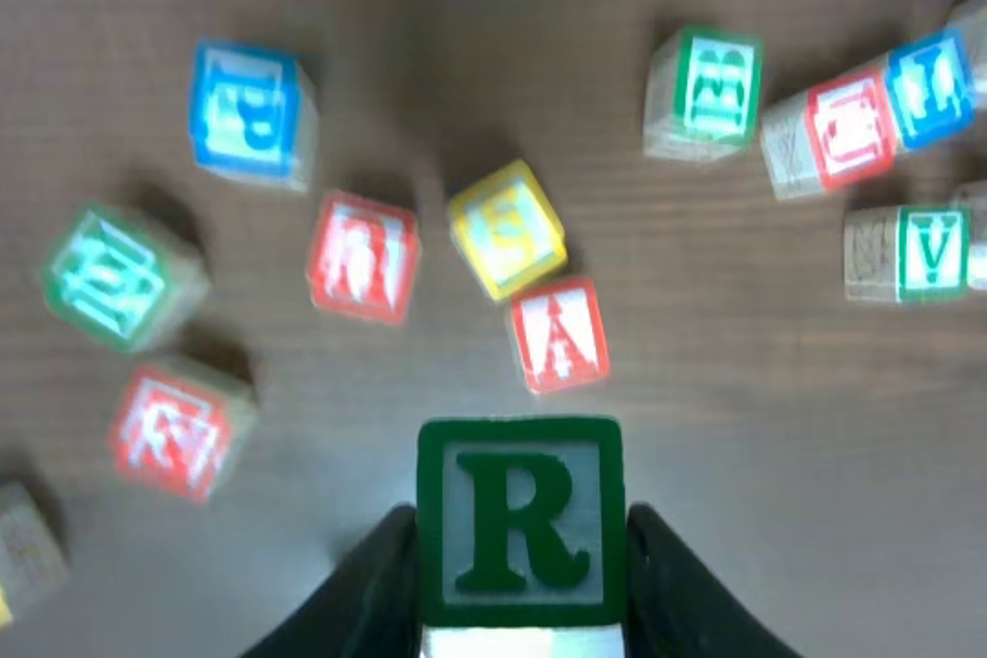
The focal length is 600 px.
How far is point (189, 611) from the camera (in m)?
0.225
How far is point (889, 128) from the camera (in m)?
0.212
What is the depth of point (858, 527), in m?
0.260
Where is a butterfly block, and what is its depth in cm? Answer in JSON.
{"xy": [125, 275], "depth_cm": 18.2}
